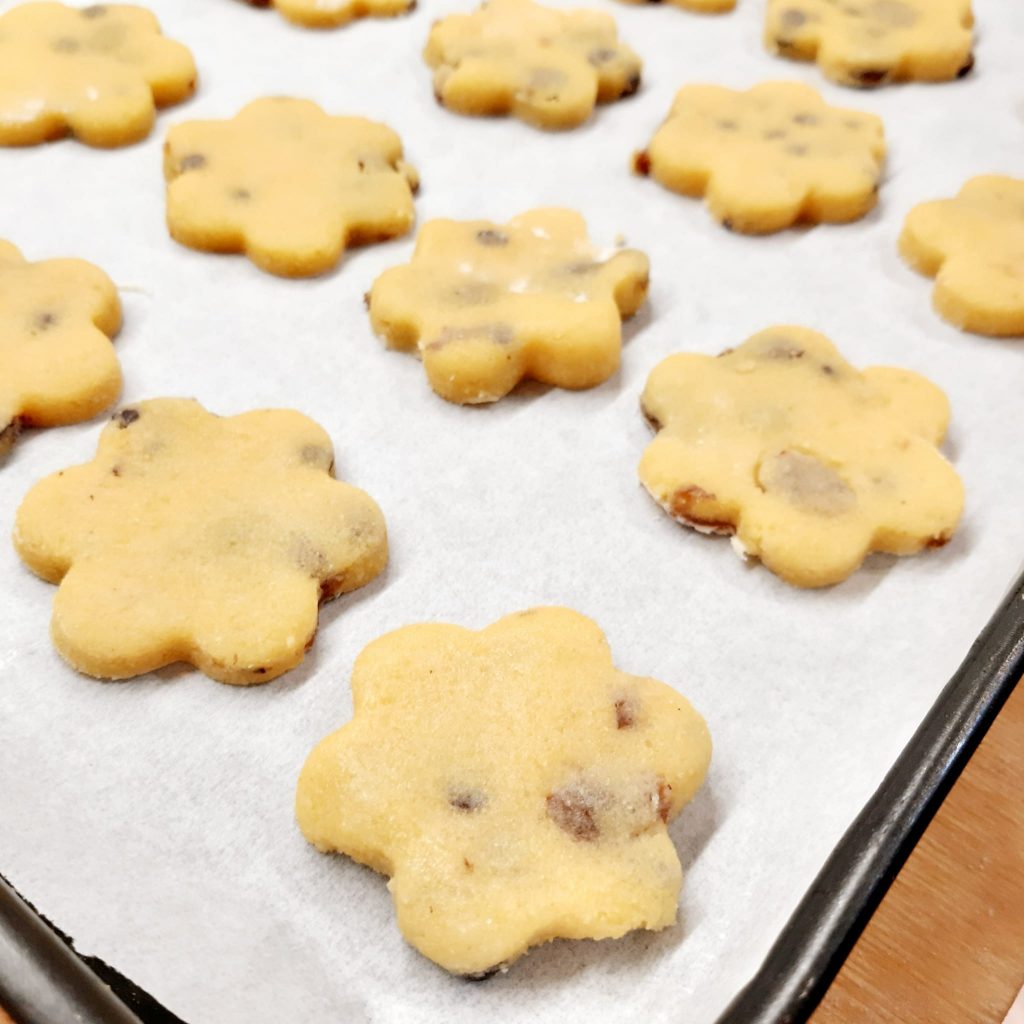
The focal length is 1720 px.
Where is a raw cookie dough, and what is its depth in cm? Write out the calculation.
Pixel: (508, 786)
Endpoints: (308, 759), (680, 808)
Apparent size = sqrt((680 - 308)^2 + (808 - 759)^2) = 375 px
True size ≈ 5.5 cm
Distance = focal length * true size / apparent size = 1720 * 5.5 / 375 = 25.2 cm
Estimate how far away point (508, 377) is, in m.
0.325
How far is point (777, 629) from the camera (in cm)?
28.7
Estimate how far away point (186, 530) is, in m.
0.287
